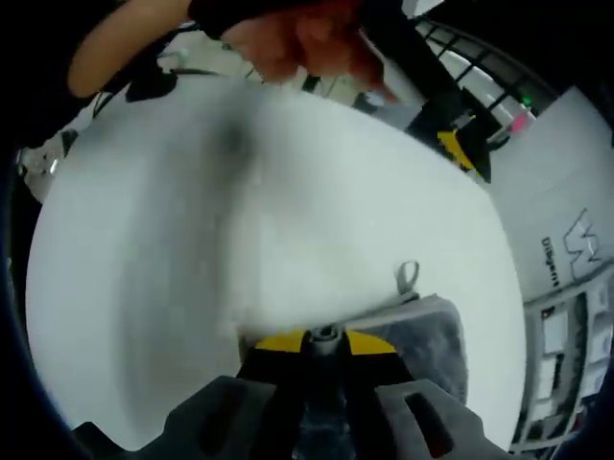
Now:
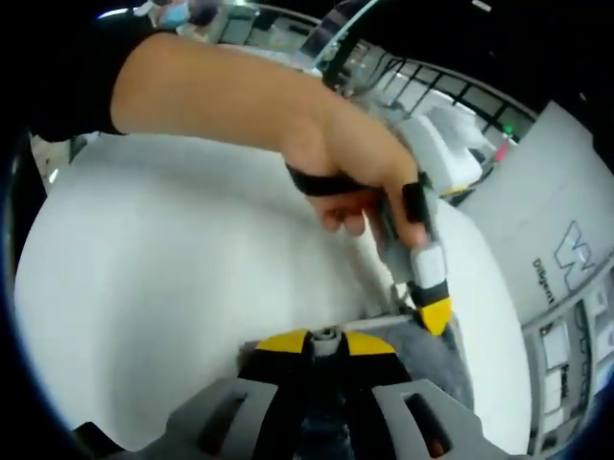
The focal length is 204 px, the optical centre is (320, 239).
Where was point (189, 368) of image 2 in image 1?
[201, 362]
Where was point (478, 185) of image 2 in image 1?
[492, 152]
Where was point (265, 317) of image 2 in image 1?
[270, 307]
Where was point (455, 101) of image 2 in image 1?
[472, 64]
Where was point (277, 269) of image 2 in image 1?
[282, 255]
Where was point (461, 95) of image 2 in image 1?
[479, 60]
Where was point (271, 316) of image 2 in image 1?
[277, 305]
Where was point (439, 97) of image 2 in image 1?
[455, 59]
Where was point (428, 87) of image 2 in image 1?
[443, 48]
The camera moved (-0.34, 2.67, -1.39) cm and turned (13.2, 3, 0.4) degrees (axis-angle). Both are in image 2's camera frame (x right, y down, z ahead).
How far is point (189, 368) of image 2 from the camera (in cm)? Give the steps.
In image 1: (201, 362)
Lens distortion: too large to triangulate
Depth by eye ≈ 10.0 cm
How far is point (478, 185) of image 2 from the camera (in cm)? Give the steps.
In image 1: (492, 152)
Lens distortion: too large to triangulate
Depth by eye ≈ 181.0 cm
